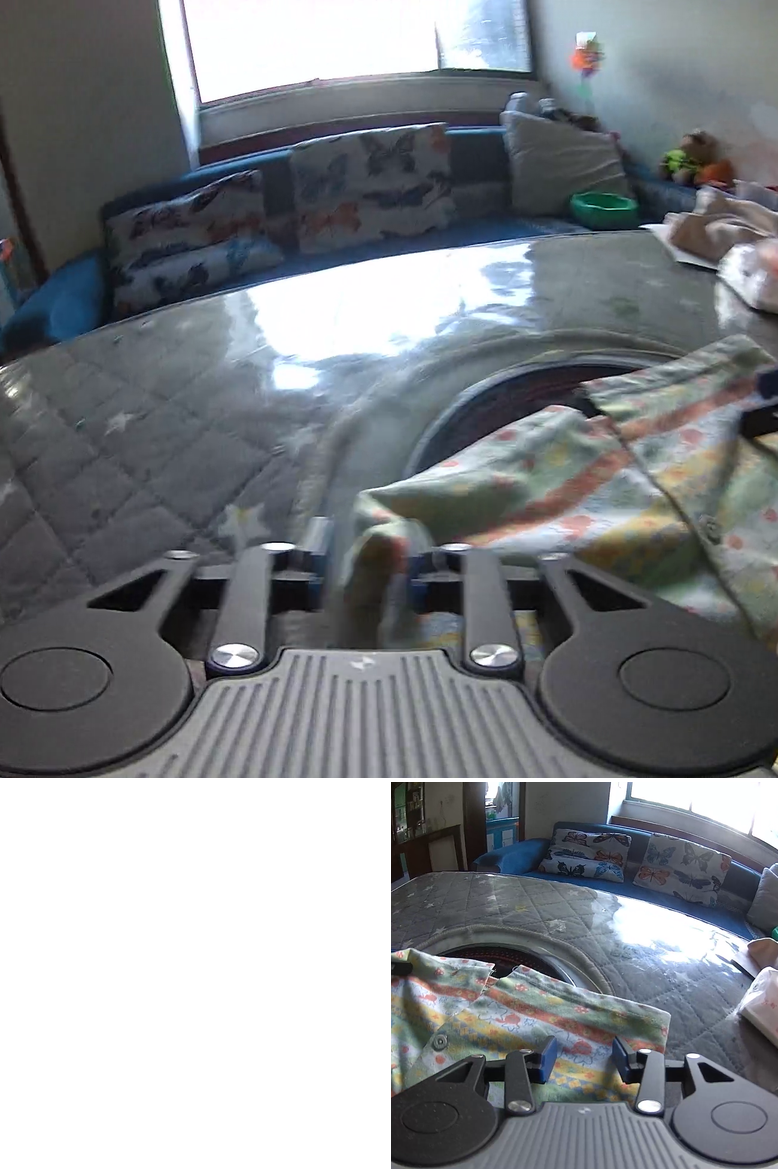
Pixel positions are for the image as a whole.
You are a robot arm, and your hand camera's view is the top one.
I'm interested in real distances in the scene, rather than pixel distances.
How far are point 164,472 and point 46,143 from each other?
1975mm

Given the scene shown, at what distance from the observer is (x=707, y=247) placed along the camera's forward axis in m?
0.412

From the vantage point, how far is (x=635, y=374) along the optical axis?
0.808 ft

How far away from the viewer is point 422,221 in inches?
62.51

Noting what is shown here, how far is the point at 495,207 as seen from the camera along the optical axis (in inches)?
69.35

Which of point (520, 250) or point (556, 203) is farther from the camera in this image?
point (556, 203)

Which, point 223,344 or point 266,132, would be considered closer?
point 223,344

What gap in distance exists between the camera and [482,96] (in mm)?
2224

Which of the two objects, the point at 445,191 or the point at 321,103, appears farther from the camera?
the point at 321,103

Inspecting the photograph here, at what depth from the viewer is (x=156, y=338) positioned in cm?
34.8

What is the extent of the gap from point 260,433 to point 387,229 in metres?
1.464

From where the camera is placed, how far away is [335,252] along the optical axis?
1.509 metres

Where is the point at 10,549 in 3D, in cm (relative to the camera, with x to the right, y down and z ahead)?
(-21.2, 8.6, 16.9)

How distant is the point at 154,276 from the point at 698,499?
1.532m

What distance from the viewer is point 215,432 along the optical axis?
9.33 inches

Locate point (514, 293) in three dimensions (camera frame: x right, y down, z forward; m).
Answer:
(0.101, -0.078, 0.345)

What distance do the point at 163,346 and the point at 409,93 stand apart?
8.050 feet

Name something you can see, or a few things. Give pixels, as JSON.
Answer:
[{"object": "green bowl", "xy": [602, 207]}]
